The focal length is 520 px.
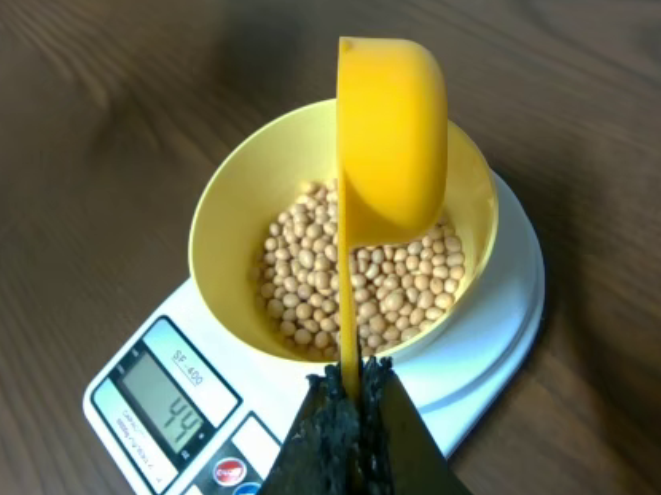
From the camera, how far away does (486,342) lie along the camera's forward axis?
0.676 feet

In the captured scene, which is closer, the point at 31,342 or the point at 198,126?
the point at 31,342

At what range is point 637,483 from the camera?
0.201m

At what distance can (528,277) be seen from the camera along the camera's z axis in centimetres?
21.4

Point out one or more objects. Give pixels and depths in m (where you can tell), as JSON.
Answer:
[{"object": "yellow scoop", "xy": [392, 131]}, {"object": "white scale", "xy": [505, 323], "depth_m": 0.208}, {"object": "pale yellow bowl", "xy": [219, 210], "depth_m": 0.222}, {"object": "display", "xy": [176, 411], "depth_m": 0.241}]

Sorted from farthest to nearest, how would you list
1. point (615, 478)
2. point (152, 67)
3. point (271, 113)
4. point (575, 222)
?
point (152, 67) > point (271, 113) > point (575, 222) > point (615, 478)

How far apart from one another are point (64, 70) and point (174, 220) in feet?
0.731

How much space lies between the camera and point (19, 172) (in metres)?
0.386

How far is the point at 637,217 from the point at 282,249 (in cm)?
17.8

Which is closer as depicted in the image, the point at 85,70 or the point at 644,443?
the point at 644,443

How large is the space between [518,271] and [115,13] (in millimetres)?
441

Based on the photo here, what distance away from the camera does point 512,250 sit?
0.723ft

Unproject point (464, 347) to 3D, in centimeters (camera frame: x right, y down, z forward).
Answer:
(5.3, 4.0, 20.6)

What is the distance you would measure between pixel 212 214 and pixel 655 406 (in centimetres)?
20.1

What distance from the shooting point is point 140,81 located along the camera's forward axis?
0.410 meters

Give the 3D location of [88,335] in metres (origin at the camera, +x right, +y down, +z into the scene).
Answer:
(-0.138, 0.050, 0.297)

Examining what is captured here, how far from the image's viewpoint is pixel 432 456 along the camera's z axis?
0.065 m

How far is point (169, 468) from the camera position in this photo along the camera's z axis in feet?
0.758
